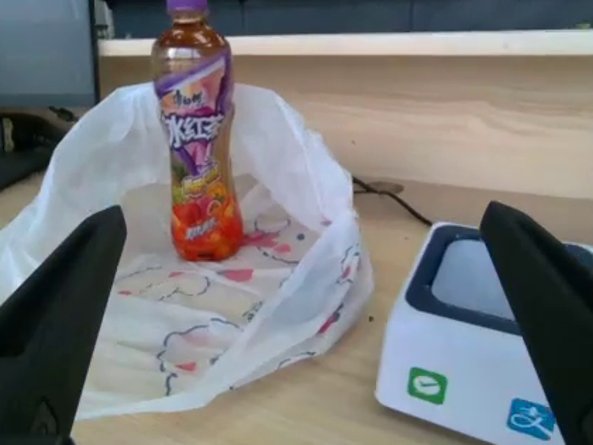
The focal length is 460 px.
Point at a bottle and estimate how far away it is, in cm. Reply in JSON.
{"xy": [197, 133], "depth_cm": 37.7}
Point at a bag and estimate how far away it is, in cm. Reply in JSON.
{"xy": [176, 337], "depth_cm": 31.8}
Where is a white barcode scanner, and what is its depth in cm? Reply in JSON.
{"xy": [486, 358], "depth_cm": 22.8}
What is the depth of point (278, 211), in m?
0.488
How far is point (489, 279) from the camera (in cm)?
26.7
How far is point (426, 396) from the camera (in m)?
0.247
